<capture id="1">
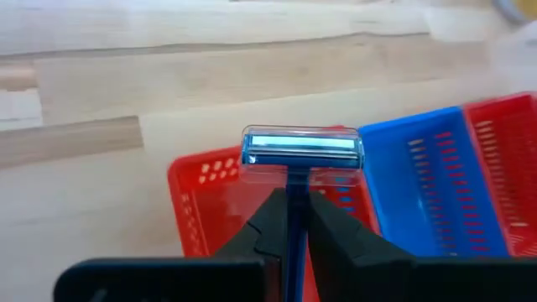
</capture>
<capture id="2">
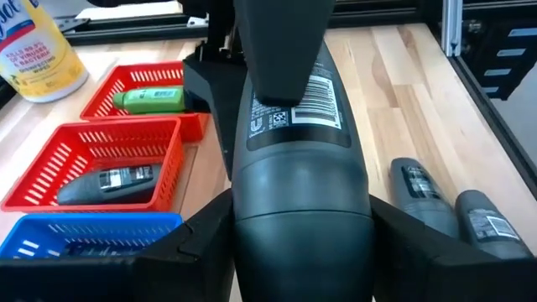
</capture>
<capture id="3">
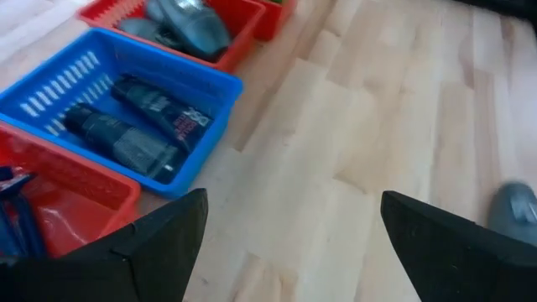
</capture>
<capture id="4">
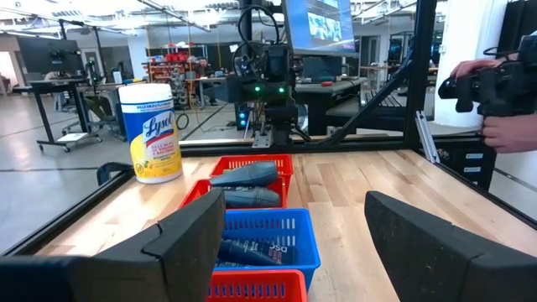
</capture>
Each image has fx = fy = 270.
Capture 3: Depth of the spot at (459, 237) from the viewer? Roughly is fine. 7 centimetres
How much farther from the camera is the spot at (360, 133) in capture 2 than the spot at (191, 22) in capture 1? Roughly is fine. 13 centimetres
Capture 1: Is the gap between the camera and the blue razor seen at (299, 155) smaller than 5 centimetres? no
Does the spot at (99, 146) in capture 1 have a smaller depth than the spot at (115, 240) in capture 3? no
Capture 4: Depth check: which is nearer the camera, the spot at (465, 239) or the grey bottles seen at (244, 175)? the spot at (465, 239)
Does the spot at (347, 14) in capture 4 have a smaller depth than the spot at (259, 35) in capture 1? no
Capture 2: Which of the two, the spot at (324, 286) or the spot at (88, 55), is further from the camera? the spot at (88, 55)
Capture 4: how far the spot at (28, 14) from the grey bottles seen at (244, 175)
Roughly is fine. 537 centimetres
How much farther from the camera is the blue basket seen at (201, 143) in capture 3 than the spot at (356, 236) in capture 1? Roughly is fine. 12 centimetres
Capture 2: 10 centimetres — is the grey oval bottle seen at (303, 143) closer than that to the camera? yes
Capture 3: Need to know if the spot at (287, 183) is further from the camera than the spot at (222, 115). yes
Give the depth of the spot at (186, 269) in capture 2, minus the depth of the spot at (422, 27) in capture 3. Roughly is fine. -37 centimetres
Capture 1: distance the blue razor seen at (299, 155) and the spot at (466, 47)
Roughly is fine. 38 centimetres
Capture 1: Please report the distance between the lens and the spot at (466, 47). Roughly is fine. 35 centimetres
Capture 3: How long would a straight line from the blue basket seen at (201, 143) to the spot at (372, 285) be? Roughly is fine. 17 centimetres
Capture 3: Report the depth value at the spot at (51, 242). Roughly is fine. 19 centimetres
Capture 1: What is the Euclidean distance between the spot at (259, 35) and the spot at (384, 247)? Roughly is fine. 21 centimetres
